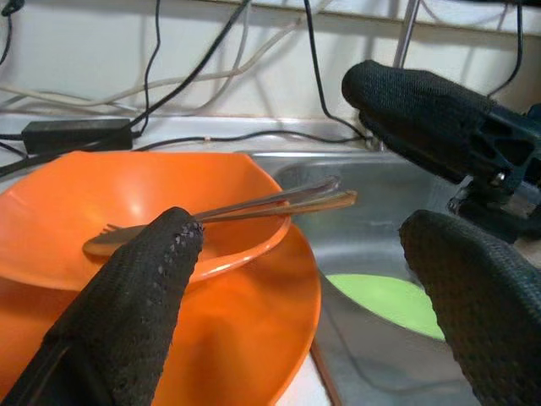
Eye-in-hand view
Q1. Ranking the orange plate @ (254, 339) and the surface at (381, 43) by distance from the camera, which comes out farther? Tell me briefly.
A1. The surface at (381, 43).

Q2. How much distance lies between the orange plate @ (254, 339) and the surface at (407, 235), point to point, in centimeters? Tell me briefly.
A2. Best guess: 13.7 cm.

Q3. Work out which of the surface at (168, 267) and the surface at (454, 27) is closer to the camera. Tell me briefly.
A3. Looks like the surface at (168, 267).

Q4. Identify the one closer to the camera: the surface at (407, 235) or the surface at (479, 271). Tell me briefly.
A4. That's the surface at (479, 271).

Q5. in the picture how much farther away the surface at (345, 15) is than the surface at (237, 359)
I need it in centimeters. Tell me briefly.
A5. Around 34.5 cm deeper.

